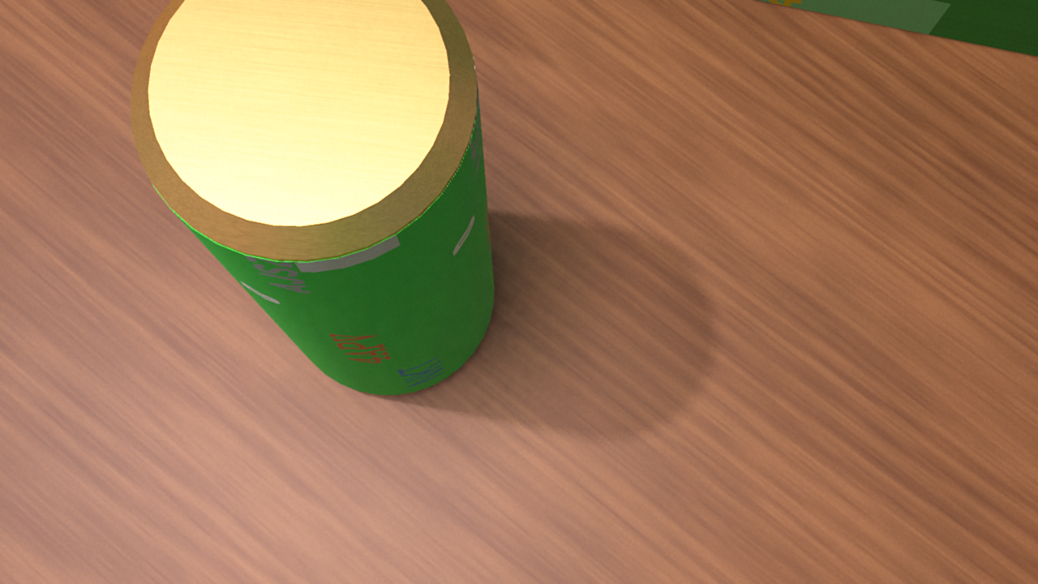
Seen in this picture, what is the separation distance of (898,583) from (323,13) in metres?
0.200

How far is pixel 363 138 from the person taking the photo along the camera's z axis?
0.564 feet

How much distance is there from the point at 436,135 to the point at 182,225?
15.7 centimetres

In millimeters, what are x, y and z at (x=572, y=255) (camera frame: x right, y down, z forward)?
(14, -10, 307)

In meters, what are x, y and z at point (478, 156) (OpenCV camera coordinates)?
(-0.007, -0.022, 0.191)

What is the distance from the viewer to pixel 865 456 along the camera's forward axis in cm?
29.4

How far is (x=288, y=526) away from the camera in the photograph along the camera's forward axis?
11.40 inches

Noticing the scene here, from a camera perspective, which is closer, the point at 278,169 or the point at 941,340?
the point at 278,169

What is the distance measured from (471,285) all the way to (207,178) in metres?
0.080

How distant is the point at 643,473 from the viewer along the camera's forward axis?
293 millimetres

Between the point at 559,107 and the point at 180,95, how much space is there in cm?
15.8

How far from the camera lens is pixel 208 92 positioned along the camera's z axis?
0.570 ft

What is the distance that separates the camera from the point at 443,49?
175mm

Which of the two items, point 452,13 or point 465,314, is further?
point 465,314

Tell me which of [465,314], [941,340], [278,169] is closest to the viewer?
[278,169]

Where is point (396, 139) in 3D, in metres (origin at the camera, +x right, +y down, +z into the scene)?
(-0.018, -0.023, 0.172)

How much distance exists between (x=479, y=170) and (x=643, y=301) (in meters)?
0.115

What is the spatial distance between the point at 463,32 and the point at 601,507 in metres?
0.148

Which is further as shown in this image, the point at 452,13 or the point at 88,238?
the point at 88,238

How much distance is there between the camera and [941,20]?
1.028 ft

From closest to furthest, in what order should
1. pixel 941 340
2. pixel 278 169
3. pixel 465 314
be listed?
pixel 278 169
pixel 465 314
pixel 941 340

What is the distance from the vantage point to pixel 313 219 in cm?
16.9

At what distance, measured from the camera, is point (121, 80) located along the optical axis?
319 mm
